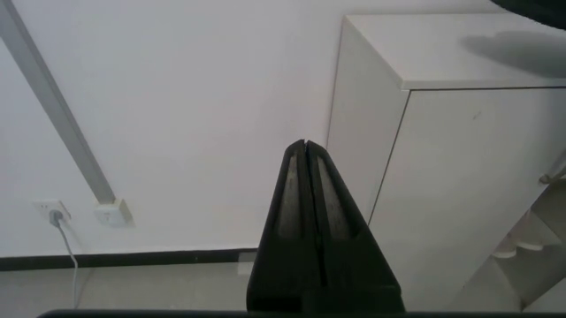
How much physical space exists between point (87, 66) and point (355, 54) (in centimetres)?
45.8

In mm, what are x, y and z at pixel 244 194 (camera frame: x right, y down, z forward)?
(-92, 80, 727)

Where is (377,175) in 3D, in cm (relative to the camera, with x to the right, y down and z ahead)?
(11.5, 1.5, 35.0)

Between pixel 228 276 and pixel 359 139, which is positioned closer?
pixel 359 139

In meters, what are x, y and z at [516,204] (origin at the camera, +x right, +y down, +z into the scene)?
(0.332, 0.059, 0.407)

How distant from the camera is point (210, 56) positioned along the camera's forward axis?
50.7 centimetres

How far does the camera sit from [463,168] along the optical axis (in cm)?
34.2

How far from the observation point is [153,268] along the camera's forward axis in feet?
2.920

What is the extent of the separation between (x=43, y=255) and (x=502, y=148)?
1.129 meters

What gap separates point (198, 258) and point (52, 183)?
42.5cm

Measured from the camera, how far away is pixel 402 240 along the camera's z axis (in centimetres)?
43.4

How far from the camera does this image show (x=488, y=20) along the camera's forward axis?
0.440 meters

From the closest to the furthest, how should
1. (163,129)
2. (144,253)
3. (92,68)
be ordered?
(92,68)
(163,129)
(144,253)

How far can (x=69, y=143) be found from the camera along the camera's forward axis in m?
0.586

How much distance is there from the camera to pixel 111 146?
614 mm

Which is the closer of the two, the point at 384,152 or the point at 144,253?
the point at 384,152

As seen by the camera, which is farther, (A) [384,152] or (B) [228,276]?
(B) [228,276]

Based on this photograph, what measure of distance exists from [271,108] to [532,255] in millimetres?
684

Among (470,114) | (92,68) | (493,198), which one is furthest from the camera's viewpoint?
(92,68)

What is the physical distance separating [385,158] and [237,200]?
0.483 metres

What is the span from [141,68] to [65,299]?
746mm

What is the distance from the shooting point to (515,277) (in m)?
0.713

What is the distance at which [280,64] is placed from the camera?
0.520 m
